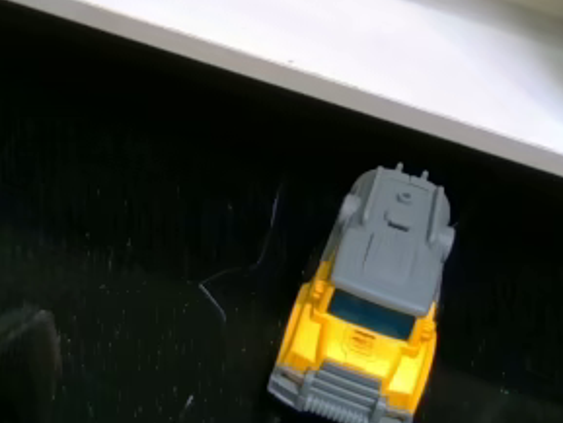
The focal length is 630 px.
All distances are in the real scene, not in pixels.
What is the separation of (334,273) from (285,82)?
0.105 m

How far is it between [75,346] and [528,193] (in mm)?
308

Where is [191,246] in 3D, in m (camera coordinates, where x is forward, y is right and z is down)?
(0.328, -0.045, 0.017)

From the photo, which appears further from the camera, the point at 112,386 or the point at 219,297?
the point at 219,297

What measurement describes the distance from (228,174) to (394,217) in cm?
14.6

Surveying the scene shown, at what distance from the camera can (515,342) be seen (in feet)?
1.056

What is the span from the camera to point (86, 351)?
0.271 meters

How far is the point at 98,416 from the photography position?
0.821ft

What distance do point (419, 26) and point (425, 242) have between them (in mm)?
171

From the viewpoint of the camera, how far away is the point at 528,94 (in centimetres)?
32.8

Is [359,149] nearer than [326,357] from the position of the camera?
No

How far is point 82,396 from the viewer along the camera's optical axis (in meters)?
0.255

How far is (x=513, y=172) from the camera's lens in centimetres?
43.0

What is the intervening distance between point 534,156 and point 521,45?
12.0 centimetres

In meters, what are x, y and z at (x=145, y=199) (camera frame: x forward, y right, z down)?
(0.348, -0.073, -0.007)

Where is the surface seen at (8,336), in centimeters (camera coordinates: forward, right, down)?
(9.3, -3.8, 1.7)

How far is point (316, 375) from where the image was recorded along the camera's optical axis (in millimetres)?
238

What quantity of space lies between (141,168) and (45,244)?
0.077 meters

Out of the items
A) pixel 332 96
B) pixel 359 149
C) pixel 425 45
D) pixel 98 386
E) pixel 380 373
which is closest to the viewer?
pixel 380 373

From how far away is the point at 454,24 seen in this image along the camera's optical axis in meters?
0.383

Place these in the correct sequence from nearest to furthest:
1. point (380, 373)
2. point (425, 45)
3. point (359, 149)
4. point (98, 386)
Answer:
point (380, 373), point (98, 386), point (425, 45), point (359, 149)

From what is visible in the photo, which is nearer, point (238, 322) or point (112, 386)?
point (112, 386)

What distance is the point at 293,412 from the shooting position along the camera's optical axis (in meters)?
0.267
